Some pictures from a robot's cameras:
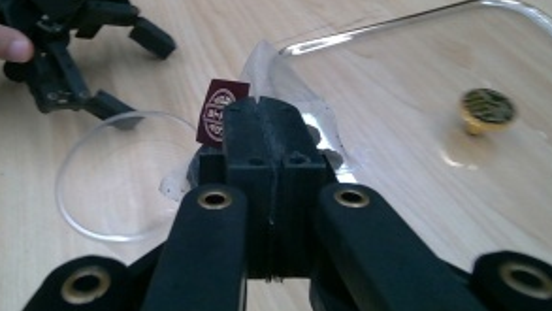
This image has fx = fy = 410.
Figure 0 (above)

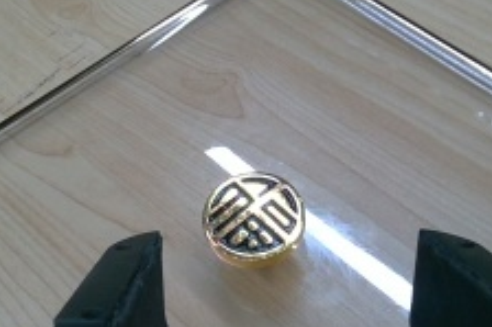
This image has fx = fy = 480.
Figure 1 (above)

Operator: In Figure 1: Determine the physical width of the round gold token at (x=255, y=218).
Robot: ~32 millimetres
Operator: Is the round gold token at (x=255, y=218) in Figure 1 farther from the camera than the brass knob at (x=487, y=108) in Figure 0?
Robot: no
